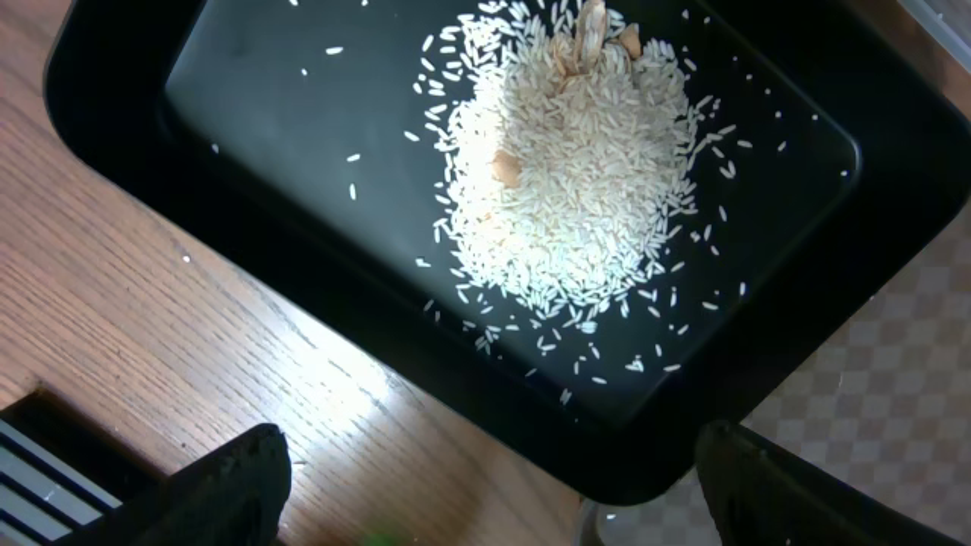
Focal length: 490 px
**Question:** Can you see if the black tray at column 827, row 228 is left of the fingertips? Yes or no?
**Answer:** no

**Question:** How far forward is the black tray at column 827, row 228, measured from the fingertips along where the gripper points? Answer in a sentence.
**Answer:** The black tray at column 827, row 228 lies ahead of the gripper tips, along the gripper axis, by 12.0 centimetres.

